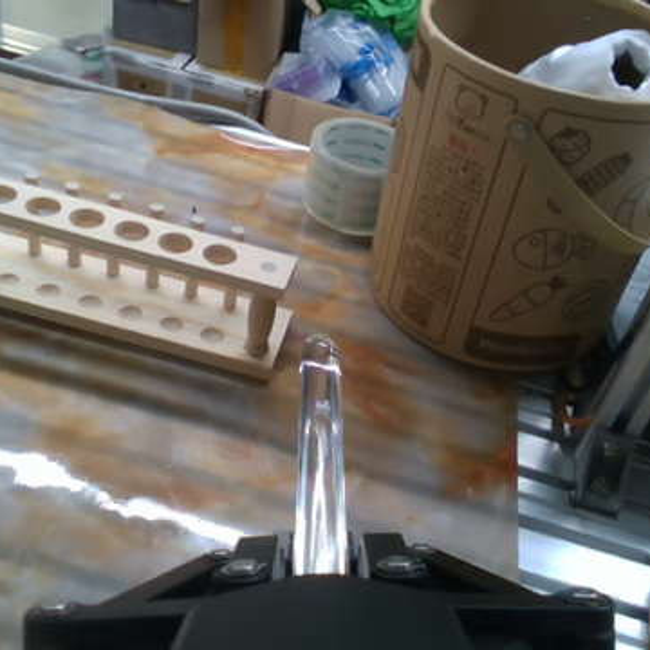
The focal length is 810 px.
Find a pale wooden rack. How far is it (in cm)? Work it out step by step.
Position in the image: (147, 306)
Opposite edges: (84, 329), (120, 197)
Size in the image = sqrt((120 - 84)**2 + (329 - 197)**2) = 137 px
Physical size ~ 9.4 cm
Depth = focal length * physical size / size in the image = 810 * 9.4 / 137 = 55.6 cm
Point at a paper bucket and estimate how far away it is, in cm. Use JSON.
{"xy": [529, 206], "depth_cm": 50.9}
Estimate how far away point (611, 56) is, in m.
0.47
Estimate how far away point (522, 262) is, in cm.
53.6
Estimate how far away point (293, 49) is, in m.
2.05
